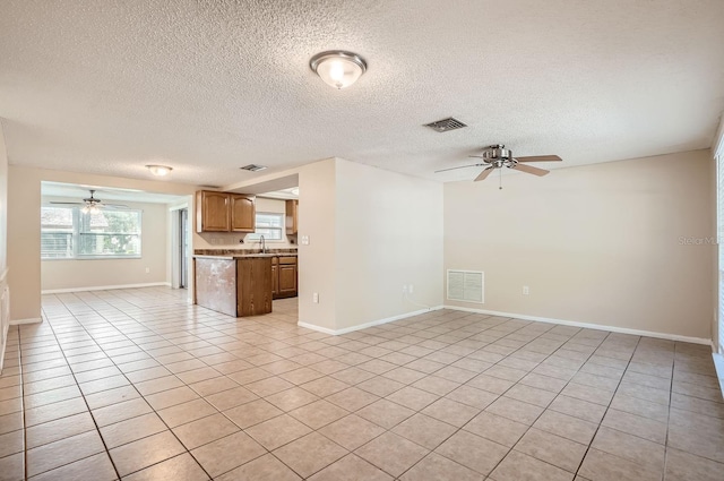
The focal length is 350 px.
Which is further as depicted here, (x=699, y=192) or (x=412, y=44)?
(x=699, y=192)

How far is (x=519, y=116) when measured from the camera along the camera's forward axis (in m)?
3.06

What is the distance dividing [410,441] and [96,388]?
2546 mm

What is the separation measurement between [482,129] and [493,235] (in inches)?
110

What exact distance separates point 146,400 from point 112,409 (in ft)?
0.69

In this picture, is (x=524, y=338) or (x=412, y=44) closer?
(x=412, y=44)

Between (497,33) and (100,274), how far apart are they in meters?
10.2

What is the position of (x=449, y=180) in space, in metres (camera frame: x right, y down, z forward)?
(1.56, -1.06, 6.17)

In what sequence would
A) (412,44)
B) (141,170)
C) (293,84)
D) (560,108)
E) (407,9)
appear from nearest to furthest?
(407,9) → (412,44) → (293,84) → (560,108) → (141,170)

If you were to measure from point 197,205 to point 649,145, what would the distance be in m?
7.02

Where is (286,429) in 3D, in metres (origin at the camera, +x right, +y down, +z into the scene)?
(-0.48, 1.20, 2.21)

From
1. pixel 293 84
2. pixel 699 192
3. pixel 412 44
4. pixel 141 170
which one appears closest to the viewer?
pixel 412 44

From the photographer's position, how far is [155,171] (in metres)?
5.07

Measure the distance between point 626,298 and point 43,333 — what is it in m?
7.63

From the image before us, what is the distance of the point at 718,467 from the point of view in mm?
1845

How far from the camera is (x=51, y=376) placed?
3.07 meters

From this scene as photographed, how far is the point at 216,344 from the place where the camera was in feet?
13.3

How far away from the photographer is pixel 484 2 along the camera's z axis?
1608 millimetres

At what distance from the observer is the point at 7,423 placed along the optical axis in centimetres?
225

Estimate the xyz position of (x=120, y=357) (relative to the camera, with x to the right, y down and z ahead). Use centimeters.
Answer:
(-250, 121, 361)

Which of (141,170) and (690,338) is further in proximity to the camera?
(141,170)

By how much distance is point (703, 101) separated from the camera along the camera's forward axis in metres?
2.69

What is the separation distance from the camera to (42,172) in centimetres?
522
